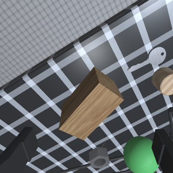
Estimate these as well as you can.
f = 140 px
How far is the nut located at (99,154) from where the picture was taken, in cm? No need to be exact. 22 cm
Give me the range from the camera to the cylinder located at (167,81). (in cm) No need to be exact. 15 cm
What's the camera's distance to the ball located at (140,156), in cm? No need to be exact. 18 cm
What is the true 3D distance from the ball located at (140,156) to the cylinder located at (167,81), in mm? 112 mm
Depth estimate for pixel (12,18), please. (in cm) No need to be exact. 81 cm
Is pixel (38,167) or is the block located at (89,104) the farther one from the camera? pixel (38,167)
